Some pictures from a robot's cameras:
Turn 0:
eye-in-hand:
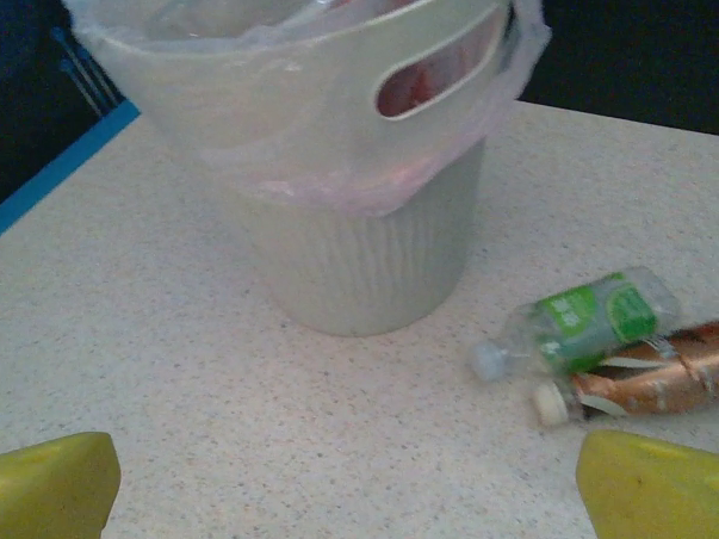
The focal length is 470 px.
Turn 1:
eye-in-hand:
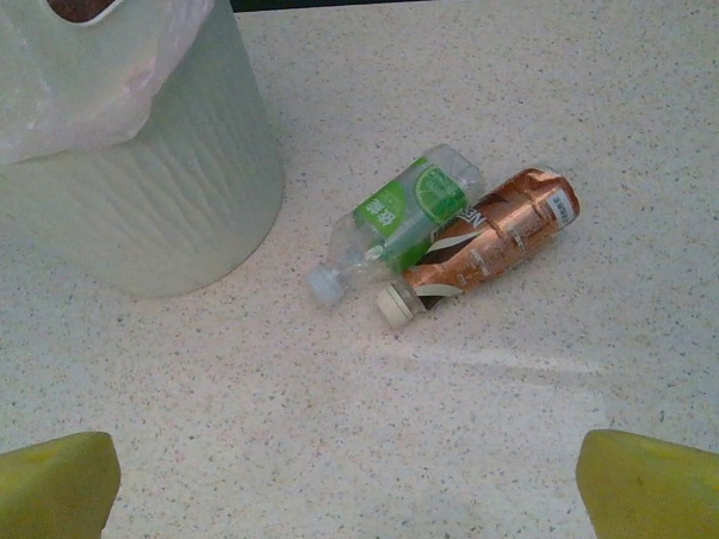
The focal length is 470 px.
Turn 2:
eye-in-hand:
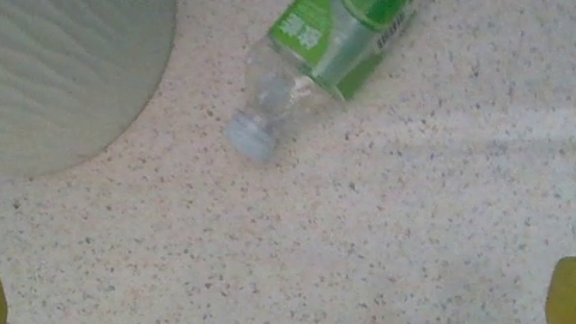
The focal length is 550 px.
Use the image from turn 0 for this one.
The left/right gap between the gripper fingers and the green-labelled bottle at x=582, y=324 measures 19 centimetres to the right.
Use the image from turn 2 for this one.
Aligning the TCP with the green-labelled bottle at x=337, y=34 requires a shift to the right.
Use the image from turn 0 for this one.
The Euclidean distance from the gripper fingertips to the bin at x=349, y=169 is 20 centimetres.
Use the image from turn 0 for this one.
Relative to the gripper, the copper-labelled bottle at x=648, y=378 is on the right.
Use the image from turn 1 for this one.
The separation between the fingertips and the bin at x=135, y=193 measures 25 centimetres.
